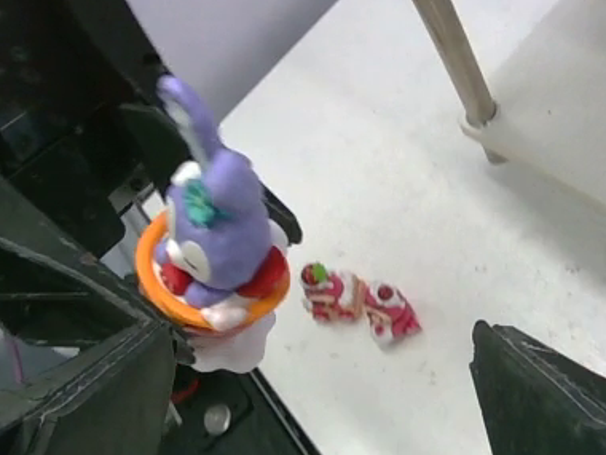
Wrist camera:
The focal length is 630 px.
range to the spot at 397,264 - 60 cm
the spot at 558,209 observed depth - 54 cm
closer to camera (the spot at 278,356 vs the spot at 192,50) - The spot at 278,356
